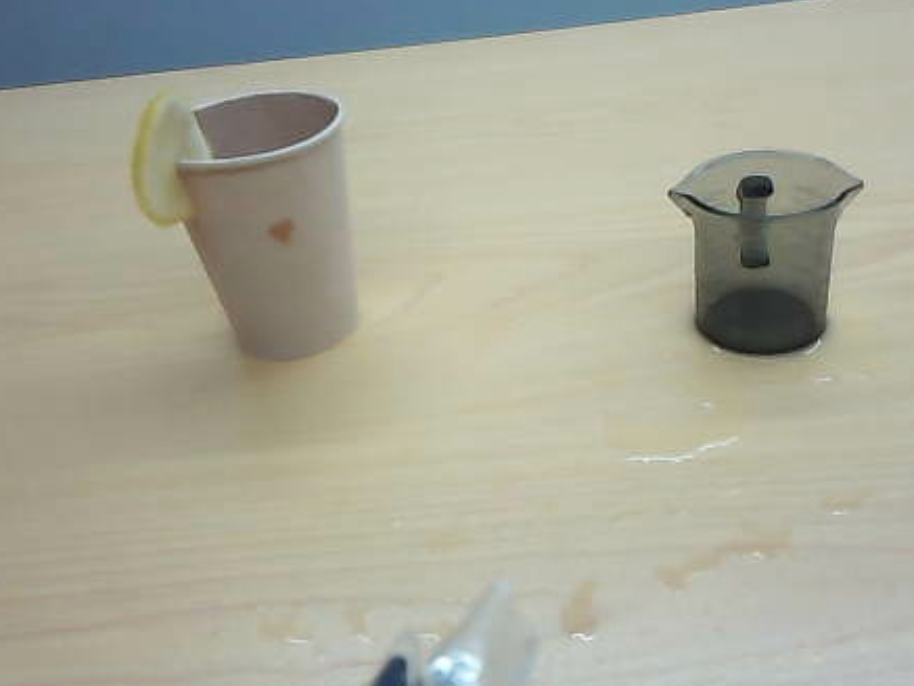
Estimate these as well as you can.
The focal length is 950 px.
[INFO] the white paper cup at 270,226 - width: 60mm
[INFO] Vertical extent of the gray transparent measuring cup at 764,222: 61mm
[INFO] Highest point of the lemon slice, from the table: 115mm
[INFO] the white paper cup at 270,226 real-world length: 110mm
